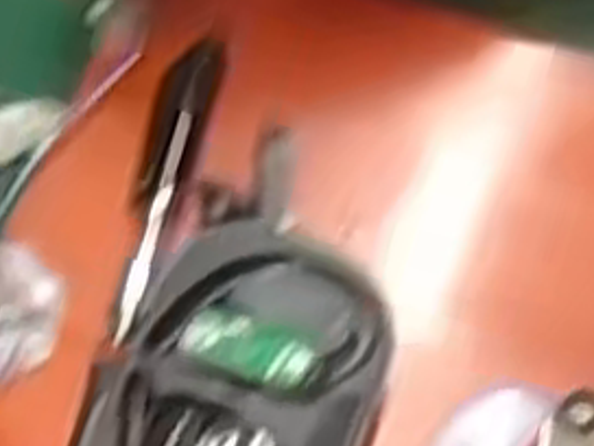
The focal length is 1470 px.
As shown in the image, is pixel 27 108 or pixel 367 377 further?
pixel 27 108

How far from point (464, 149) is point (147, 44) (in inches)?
3.50

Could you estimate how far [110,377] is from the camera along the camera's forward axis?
0.339m

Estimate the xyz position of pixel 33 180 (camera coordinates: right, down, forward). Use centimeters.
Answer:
(-7.1, -1.2, 39.2)

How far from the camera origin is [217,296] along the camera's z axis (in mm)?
348

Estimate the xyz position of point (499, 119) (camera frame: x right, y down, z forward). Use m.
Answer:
(0.053, -0.027, 0.396)

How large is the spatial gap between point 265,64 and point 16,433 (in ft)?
0.391

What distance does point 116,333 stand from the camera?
36.4cm

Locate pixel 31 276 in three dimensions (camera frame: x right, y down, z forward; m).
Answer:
(-0.067, 0.013, 0.366)

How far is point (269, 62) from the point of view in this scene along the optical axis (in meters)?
0.398

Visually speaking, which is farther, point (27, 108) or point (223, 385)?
point (27, 108)

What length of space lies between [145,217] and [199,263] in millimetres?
31

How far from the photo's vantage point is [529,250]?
1.310 ft

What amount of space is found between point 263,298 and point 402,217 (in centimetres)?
6.6

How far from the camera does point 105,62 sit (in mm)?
400

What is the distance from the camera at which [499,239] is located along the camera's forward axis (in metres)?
0.399

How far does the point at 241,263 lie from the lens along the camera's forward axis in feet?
1.146

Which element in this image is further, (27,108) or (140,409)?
(27,108)

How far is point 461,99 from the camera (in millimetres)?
397

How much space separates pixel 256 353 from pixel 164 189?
63mm

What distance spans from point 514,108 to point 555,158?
1.7cm
